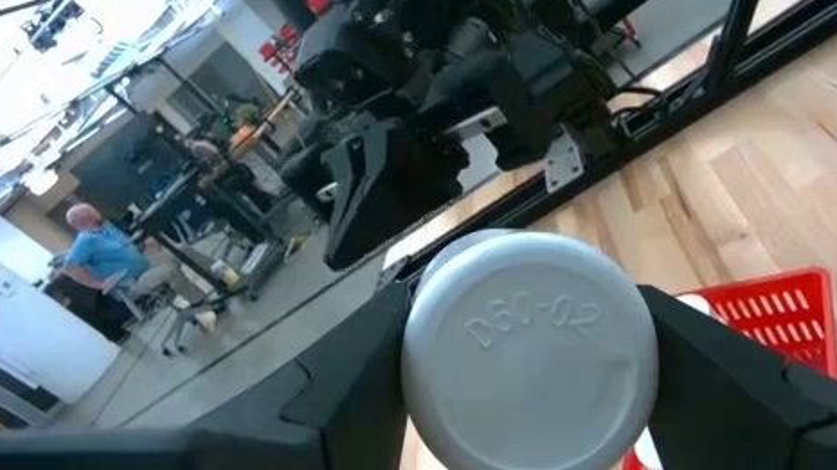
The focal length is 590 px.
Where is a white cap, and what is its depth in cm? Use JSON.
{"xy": [530, 332], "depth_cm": 8.6}
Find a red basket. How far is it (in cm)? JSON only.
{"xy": [774, 308], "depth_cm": 36.8}
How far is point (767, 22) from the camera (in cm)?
64.8
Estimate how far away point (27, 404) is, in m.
4.276
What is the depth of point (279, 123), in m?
4.144
